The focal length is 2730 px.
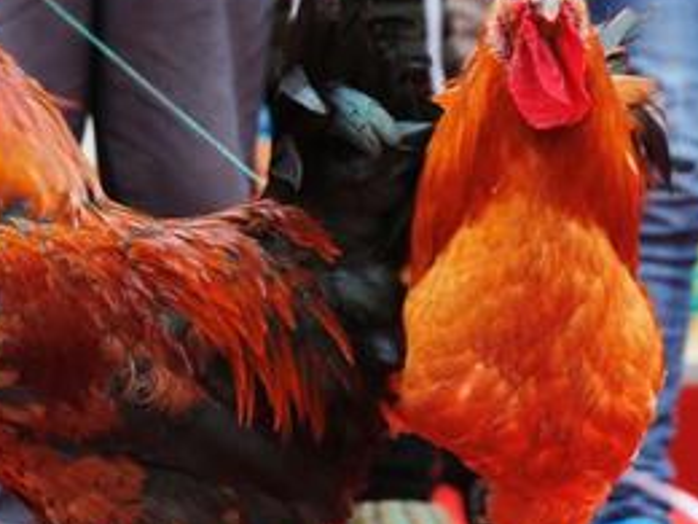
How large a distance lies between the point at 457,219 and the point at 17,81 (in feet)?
1.96

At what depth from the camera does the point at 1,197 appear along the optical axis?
11.0 ft

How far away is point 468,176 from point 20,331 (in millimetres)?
649

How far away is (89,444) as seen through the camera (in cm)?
331

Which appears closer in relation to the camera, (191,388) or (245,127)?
(191,388)

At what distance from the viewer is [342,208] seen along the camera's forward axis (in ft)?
11.9

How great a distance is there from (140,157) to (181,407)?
1.55 metres

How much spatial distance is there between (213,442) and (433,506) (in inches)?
95.8

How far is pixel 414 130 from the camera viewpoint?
3.69 metres

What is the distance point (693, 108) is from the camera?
5304mm

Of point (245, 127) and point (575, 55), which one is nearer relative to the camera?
point (575, 55)

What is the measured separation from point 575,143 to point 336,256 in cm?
36

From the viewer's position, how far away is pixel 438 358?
3.52 meters

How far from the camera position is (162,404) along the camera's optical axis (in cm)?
333

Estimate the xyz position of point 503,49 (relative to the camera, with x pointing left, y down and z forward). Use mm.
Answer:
(-198, -271, 3509)

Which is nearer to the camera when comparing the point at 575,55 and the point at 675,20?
the point at 575,55

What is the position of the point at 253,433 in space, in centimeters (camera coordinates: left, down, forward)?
(12, 22, 342)

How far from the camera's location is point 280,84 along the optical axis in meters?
3.57

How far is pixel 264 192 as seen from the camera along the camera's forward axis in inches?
145

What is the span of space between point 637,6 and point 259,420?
2.02 m

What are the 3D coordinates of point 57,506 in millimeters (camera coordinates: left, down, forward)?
(359, 301, 3347)
